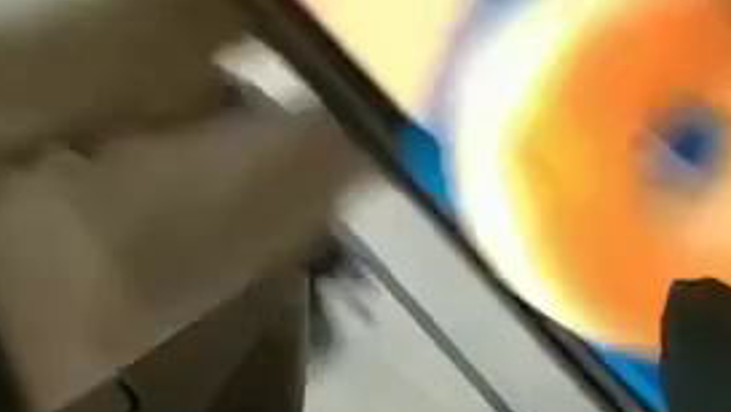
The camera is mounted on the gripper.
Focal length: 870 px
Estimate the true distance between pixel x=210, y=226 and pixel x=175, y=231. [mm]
It comes to 36 mm.

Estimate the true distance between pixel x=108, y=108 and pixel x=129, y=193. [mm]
It comes to 113 mm.

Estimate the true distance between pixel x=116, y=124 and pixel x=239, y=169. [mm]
It comes to 132 mm.

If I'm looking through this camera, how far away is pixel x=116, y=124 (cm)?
Its depth is about 88.4 cm.

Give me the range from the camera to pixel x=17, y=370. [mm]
728 mm from the camera.

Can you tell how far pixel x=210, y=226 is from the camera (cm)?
Depth: 84.8 cm.

